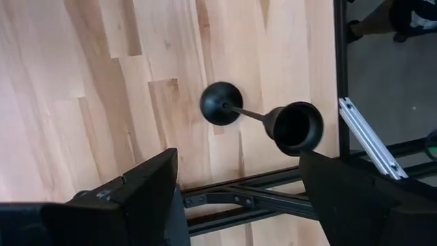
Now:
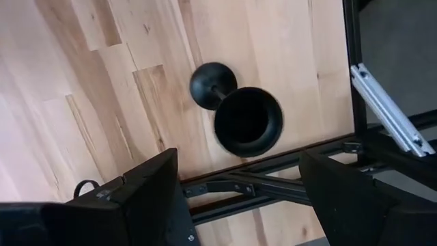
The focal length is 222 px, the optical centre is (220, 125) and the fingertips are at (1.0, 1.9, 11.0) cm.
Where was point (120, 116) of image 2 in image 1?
[129, 122]
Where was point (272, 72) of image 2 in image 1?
[274, 96]
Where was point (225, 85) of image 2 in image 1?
[233, 103]
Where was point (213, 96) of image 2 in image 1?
[222, 112]
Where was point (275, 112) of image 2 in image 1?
[318, 122]
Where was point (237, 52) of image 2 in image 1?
[245, 76]
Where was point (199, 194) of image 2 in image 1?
[198, 204]
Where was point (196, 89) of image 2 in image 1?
[206, 104]
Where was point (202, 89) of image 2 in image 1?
[212, 105]
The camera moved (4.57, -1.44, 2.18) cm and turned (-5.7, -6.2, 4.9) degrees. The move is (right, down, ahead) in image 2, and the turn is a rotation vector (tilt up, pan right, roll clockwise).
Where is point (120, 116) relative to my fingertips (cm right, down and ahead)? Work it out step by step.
In image 1: (129, 122)
Lens distortion: small
Corrected for the turn = (129, 122) rotated by (5.7, 6.2, -4.9) degrees = (155, 107)
Shift in x = 155 - 120 = 35 px
Pixels from centre = 155 - 220 = -65 px
Depth = (focal length * move right - pixels from centre * move ahead) / shift = (222 * 4.57 - (-65) * 2.18) / 35 = (1014.54 - (-141.7)) / 35 = 1156.24 / 35 = 33.0 cm
Right of the camera = (x - centre x) * depth / focal length = (120 - 220) * 33.0 / 222 = -14.9 cm
Down from the camera = (y - centre y) * depth / focal length = (116 - 125) * 33.0 / 222 = -1.3 cm
From the fingertips = (right, down, depth) - fingertips = (-14.9, -1.3, 33.0) - (1.0, 1.9, 11.0) = (-15.9, -3.2, 22.0) cm
Between the fingers? no
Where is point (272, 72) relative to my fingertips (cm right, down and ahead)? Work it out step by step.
In image 1: (274, 96)
Lens distortion: small
Corrected for the turn = (274, 96) rotated by (5.7, 6.2, -4.9) degrees = (298, 66)
Shift in x = 298 - 272 = 26 px
Pixels from centre = 298 - 220 = 78 px
Depth = (focal length * move right - pixels from centre * move ahead) / shift = (222 * 4.57 - 78 * 2.18) / 26 = (1014.54 - 170.04) / 26 = 844.5 / 26 = 32.5 cm
Right of the camera ~ 7.7 cm
Down from the camera ~ -7.8 cm
From the fingertips = (right, down, depth) - fingertips = (7.7, -7.8, 32.5) - (1.0, 1.9, 11.0) = (6.7, -9.7, 21.5) cm
Between the fingers? no
